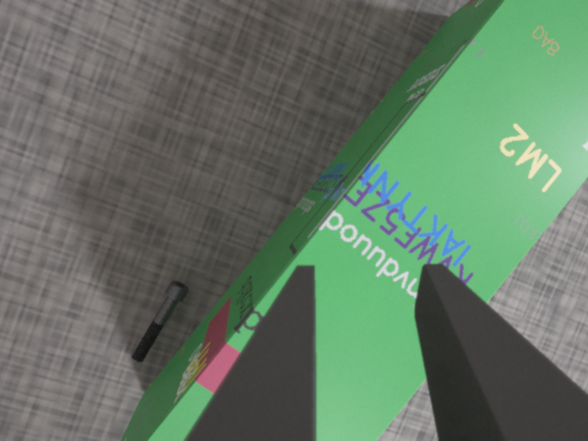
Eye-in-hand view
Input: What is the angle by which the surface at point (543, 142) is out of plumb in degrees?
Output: 90
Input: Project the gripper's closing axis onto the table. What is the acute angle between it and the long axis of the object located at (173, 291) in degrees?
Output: 58
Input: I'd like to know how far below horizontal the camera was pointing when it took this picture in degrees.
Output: 81
